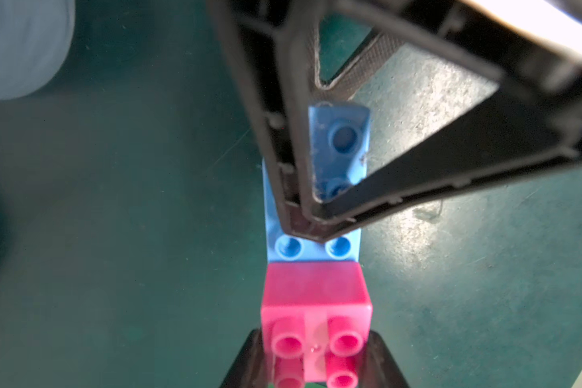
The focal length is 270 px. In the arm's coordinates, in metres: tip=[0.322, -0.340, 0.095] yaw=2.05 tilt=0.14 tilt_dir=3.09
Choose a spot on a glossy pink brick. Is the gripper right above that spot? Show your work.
Glossy pink brick: pixel (316, 295)
Spot straight below the gripper: (317, 348)
Gap right in the image ≈ -0.001 m
Gap up in the image ≈ 0.029 m
Image right, in the arm's axes = (cos(yaw), sin(yaw)) = (cos(2.05), sin(2.05)) = (-0.461, 0.887)
Image up, in the arm's axes = (-sin(yaw), cos(yaw)) = (-0.887, -0.461)
Move = gap right × image right + gap up × image up = -0.001 × (-0.461, 0.887) + 0.029 × (-0.887, -0.461) = (-0.025, -0.014) m
Goal = tip + move = (0.322, -0.340) + (-0.025, -0.014) = (0.297, -0.354) m
Distance to move = √((-0.025)² + (-0.014)²) = 0.029 m
Lined up (within 0.02 m)? 0.029 ≥ 0.02, so no
